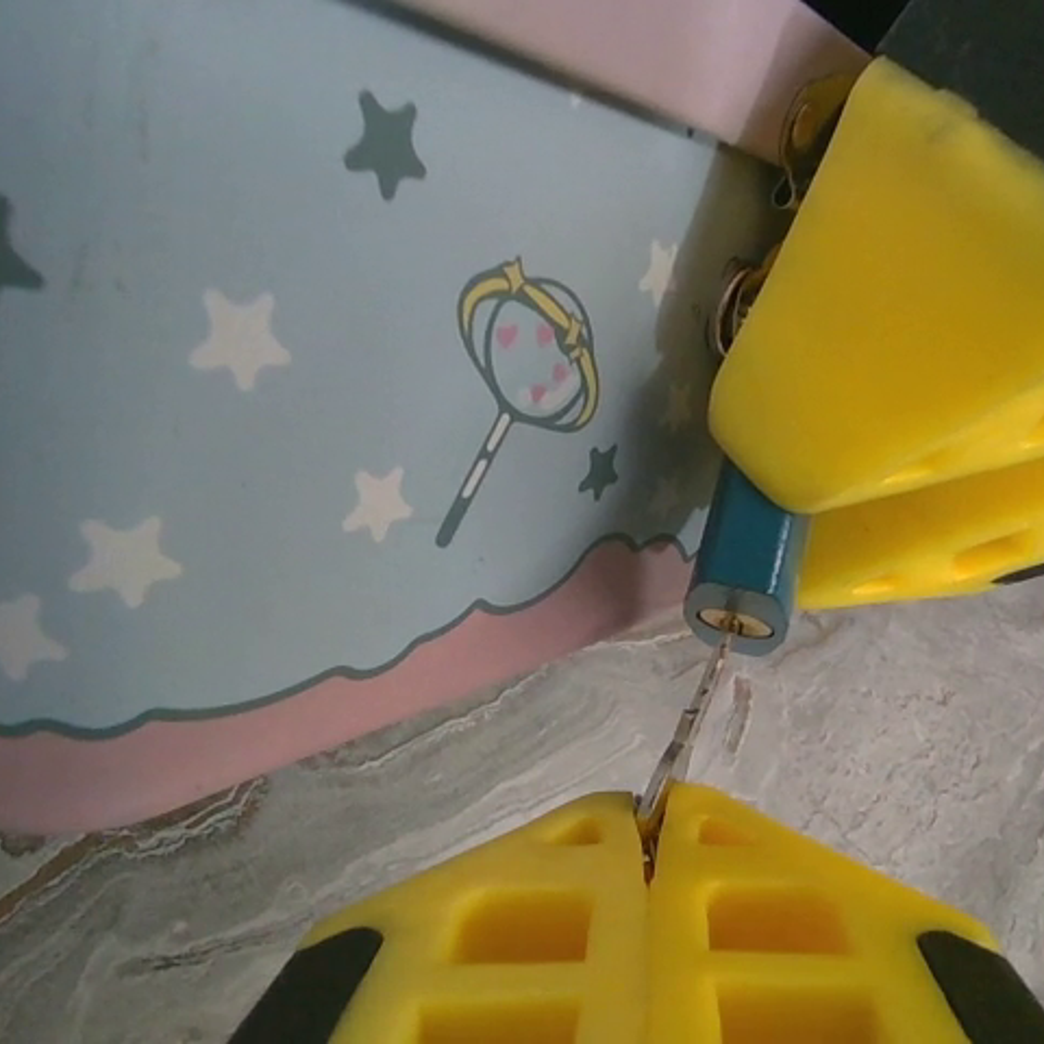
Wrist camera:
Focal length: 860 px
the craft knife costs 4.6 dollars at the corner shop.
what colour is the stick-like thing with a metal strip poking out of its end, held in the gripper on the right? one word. blue
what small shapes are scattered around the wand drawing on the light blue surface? there are white and dark grey-green stars scattered around it.
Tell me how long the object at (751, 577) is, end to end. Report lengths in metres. 0.016
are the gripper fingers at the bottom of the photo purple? no, they're yellow.
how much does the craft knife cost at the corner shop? it costs 4.6 dollars.
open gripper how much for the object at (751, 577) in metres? 0.010
